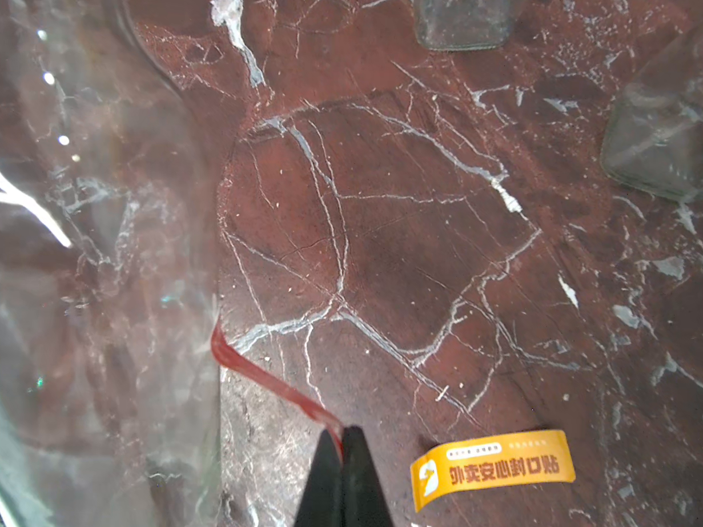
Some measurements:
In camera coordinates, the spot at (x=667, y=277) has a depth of 19.7 cm.
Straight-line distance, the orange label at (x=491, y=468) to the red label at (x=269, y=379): 11.8 cm.
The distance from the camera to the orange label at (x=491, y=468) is 19.8 cm.
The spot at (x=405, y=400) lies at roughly 20.4 cm from the camera.
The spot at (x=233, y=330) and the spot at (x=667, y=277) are 22.4 cm apart.
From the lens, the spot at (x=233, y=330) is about 21.4 cm away.
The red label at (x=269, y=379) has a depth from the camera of 21.1 cm.
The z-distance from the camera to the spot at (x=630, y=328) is 19.7 cm.
